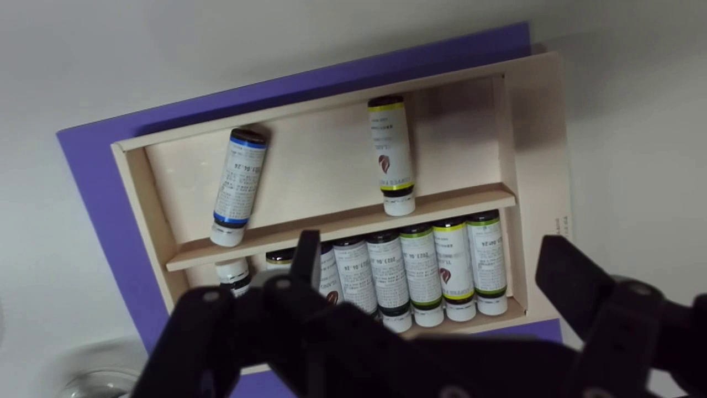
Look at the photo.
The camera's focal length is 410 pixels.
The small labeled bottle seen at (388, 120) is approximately 2.2 cm in width.
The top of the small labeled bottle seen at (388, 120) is 2.8 cm above the table.
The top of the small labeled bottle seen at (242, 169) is 2.8 cm above the table.
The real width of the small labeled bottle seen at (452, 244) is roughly 2.2 cm.
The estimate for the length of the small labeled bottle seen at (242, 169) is 8.0 cm.
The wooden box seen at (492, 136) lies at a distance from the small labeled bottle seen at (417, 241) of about 9.1 cm.
